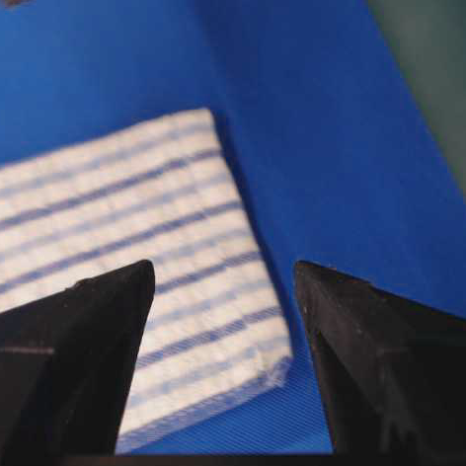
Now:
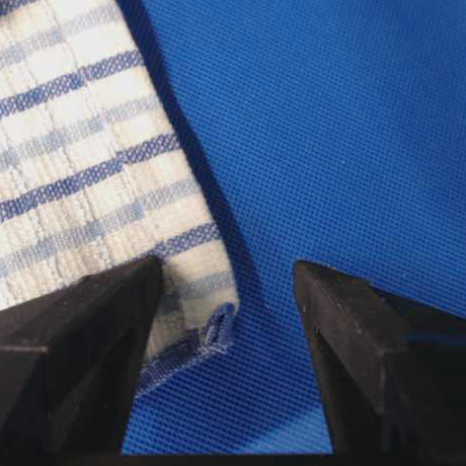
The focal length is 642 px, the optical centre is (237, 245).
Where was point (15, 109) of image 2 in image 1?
[166, 230]
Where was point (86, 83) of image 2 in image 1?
[207, 217]
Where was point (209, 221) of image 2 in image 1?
[277, 305]
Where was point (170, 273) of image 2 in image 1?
[249, 335]
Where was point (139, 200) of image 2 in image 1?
[234, 289]
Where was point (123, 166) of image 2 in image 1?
[226, 268]
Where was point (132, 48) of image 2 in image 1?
[237, 199]
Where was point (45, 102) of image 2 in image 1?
[182, 226]
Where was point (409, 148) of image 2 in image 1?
[405, 269]
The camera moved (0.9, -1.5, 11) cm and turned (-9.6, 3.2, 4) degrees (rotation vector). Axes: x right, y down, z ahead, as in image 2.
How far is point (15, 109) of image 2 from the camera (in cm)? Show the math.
Same point in image 1: (166, 230)
Lens distortion: small
Without the rotation = (166, 230) rotated by (9.6, -3.2, -4) degrees = (123, 127)
Parallax in x = 123 - 15 = 108 px
Pixels from centre = 123 - 237 = -114 px
Depth = (focal length * move right - pixels from centre * move ahead) / parallax = (642 * 0.9 - (-114) * 11) / 108 = (577.8 - (-1254)) / 108 = 1831.8 / 108 = 17.0 cm
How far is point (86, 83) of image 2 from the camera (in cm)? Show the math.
Same point in image 1: (207, 217)
Lens distortion: small
Without the rotation = (207, 217) rotated by (9.6, -3.2, -4) degrees = (164, 111)
Parallax in x = 164 - 86 = 78 px
Pixels from centre = 164 - 237 = -73 px
Depth = (focal length * move right - pixels from centre * move ahead) / parallax = (642 * 0.9 - (-73) * 11) / 78 = (577.8 - (-803)) / 78 = 1380.8 / 78 = 17.7 cm
